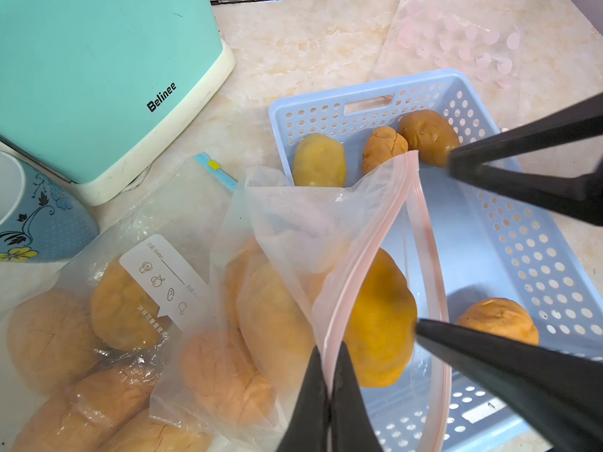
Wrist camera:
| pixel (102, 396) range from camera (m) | 0.217 |
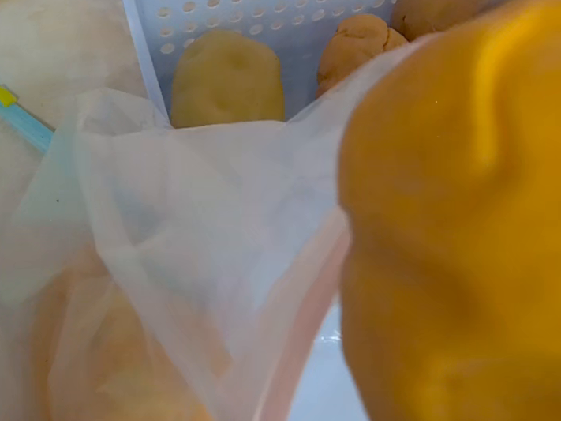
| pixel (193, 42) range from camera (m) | 0.308 |
